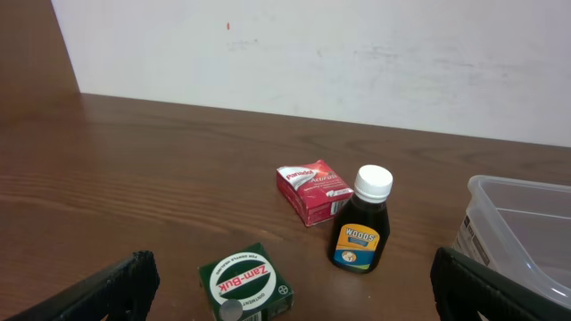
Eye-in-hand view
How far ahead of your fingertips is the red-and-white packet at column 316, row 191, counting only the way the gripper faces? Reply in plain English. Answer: Roughly 0.222 metres ahead of the tips.
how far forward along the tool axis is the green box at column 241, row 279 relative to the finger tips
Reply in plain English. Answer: The green box at column 241, row 279 is 0.106 metres ahead.
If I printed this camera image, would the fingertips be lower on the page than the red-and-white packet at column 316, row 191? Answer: Yes.
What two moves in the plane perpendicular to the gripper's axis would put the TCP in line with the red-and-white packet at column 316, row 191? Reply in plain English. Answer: To line the gripper up with the red-and-white packet at column 316, row 191 in its own frame, it should move 0.034 metres to the right and 0.111 metres down.
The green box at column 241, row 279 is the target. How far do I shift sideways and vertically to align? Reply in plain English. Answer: 0.039 metres to the left and 0.127 metres down, roughly.
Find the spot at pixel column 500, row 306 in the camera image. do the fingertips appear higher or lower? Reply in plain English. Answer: The fingertips are higher in the camera image.
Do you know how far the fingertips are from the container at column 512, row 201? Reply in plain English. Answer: It's 0.288 metres.
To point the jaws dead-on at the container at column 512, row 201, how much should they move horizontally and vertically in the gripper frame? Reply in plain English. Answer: Aligning the claw with the container at column 512, row 201 in gripper coordinates takes 0.220 metres to the right and 0.086 metres down.
